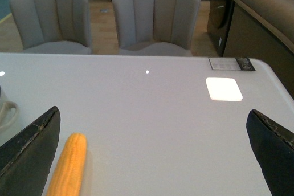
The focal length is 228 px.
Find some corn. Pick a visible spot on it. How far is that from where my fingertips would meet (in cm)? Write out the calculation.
Where the fingertips would meet: at (152, 116), depth ≈ 10.0 cm
Corn: at (68, 166), depth ≈ 38.7 cm
Ahead = object depth − fingertip depth = 38.7 − 10.0 = 28.7 cm
Right of the fingertips ≈ -12.2 cm
Down from the fingertips ≈ 15.1 cm
Distance = √(ahead² + right² + down²) = √(28.7² + (-12.2)² + 15.1²) = 34.6 cm
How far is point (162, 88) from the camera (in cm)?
65.9
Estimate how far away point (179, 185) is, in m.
0.415
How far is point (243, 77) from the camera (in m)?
0.697
